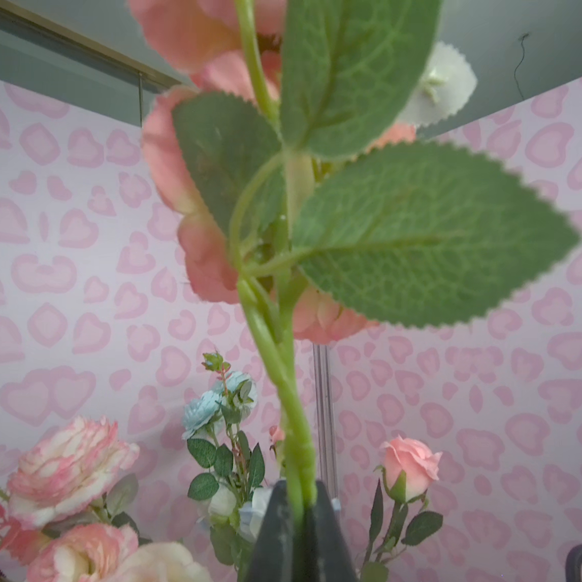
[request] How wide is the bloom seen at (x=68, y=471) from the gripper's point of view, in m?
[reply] I'd estimate 0.046 m.
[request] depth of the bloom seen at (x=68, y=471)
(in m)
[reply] I'd estimate 0.204 m.
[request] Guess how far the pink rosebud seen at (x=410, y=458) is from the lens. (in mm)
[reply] I'd say 344 mm.
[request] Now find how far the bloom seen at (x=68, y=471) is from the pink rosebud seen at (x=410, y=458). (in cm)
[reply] It comes to 29.1 cm.
